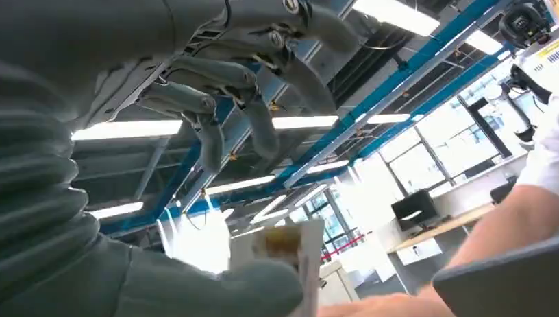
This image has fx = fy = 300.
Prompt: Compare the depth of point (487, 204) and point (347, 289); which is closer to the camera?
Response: point (347, 289)

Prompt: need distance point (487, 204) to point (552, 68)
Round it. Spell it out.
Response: forty-seven inches

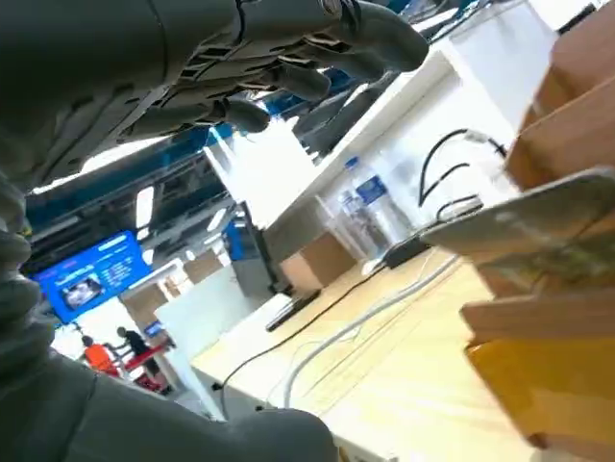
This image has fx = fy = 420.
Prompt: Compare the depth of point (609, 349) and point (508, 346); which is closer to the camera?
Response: point (609, 349)

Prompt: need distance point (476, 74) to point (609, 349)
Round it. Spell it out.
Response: eighteen inches

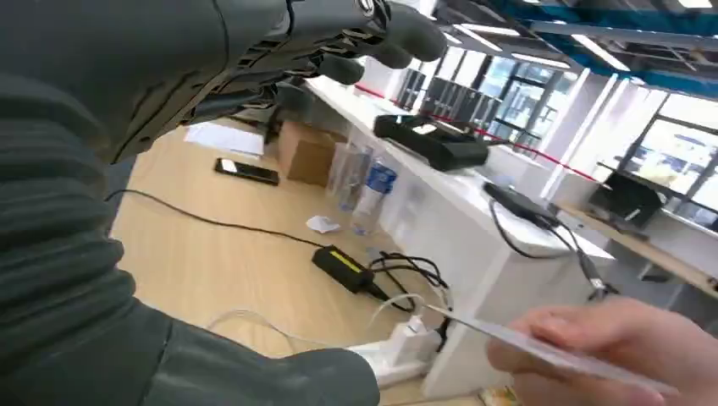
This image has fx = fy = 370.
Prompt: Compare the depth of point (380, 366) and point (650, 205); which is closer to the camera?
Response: point (380, 366)

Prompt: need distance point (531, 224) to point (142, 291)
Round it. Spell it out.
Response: twenty inches

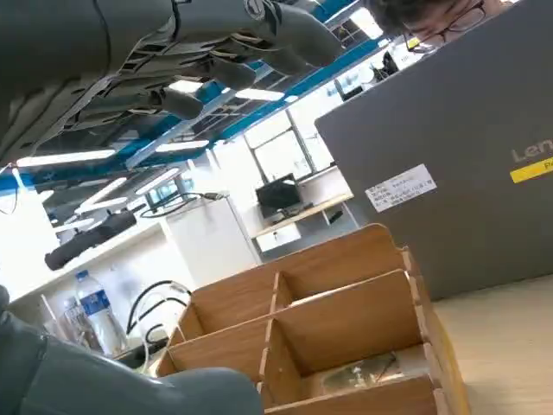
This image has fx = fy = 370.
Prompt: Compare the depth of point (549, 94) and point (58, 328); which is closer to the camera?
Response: point (549, 94)

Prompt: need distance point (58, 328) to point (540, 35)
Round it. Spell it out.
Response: forty-six inches

